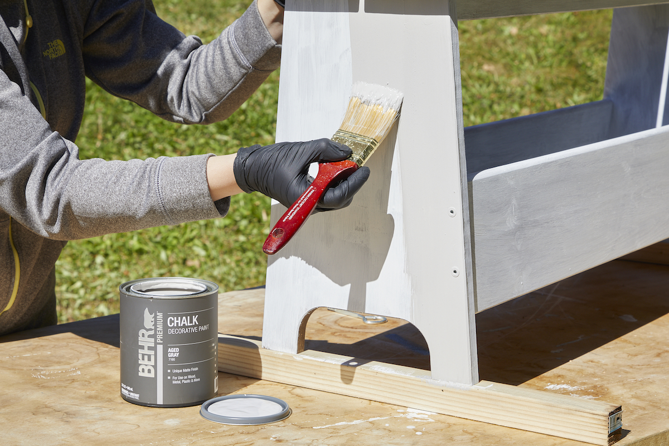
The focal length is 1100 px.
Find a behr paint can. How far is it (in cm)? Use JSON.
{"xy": [168, 342], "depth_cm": 114.3}
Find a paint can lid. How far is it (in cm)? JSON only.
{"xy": [245, 410], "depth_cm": 117.1}
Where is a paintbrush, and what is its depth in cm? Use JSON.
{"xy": [352, 134], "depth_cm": 117.2}
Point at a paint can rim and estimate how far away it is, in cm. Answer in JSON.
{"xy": [168, 287], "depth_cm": 121.0}
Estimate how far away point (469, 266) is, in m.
1.153
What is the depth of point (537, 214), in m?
1.218
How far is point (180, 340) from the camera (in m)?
1.148
